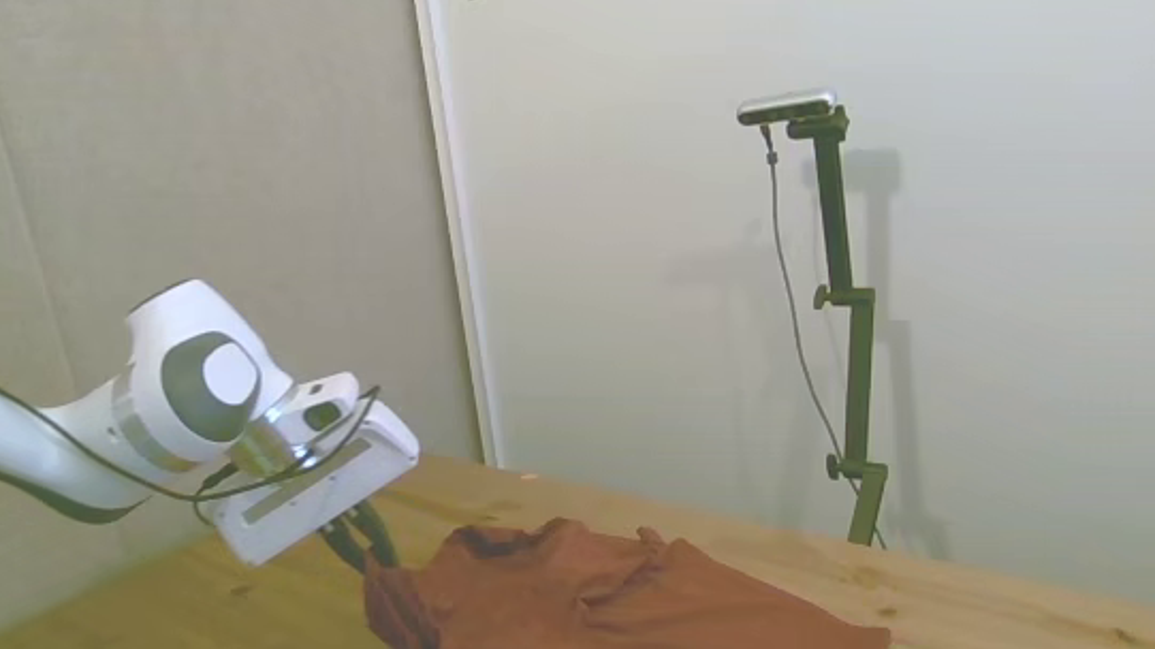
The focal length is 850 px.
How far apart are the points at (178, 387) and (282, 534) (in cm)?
22.2
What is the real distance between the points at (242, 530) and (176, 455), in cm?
16.7
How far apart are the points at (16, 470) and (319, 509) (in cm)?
25.7
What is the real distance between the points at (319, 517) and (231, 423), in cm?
17.2
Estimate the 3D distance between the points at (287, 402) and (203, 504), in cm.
13.9
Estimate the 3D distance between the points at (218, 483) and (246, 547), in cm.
6.6
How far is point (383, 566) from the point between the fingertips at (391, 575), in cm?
2.1
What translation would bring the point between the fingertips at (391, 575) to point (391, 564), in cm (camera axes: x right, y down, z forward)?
0.2, -1.5, -1.6
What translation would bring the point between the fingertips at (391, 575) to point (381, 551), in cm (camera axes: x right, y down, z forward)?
-0.7, -2.8, -2.1
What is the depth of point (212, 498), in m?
0.799
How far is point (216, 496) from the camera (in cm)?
79.9
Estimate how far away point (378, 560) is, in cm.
82.7
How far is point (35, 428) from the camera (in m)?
0.649
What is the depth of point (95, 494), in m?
0.664
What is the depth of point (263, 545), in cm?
80.3
